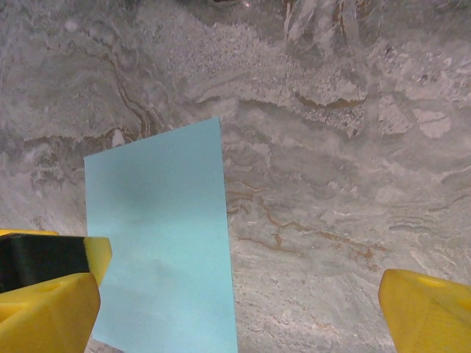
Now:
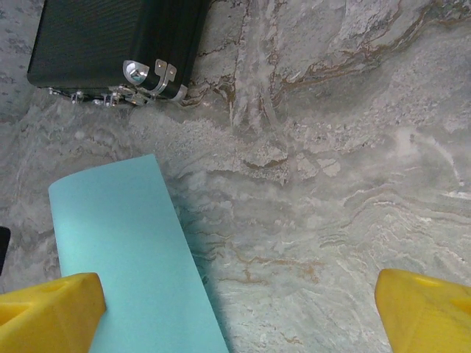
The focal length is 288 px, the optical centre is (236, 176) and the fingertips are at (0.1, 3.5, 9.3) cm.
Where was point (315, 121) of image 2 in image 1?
[425, 50]
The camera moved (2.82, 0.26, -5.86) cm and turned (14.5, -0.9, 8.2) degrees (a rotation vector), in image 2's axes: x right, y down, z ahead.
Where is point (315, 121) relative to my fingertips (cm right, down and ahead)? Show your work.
In image 1: (425, 50)
Lens distortion: small
Without the rotation = (425, 50) rotated by (-14.5, 0.9, -8.2) degrees = (402, 105)
Shift in x = 402 - 315 = 87 px
Pixels from centre = 402 - 236 = 166 px
Depth = (focal length * move right - pixels from centre * move ahead) / shift = (288 * 2.82 - 166 * (-5.86)) / 87 = (812.16 - (-972.76)) / 87 = 1784.92 / 87 = 20.5 cm
Right of the camera = (x - centre x) * depth / focal length = (315 - 236) * 20.5 / 288 = 5.6 cm
Down from the camera = (y - centre y) * depth / focal length = (121 - 176) * 20.5 / 288 = -3.9 cm
From the fingertips = (right, down, depth) - fingertips = (5.6, -3.9, 20.5) - (0.1, 3.5, 9.3) = (5.5, -7.4, 11.2) cm
Is that point where the fingertips would close? no
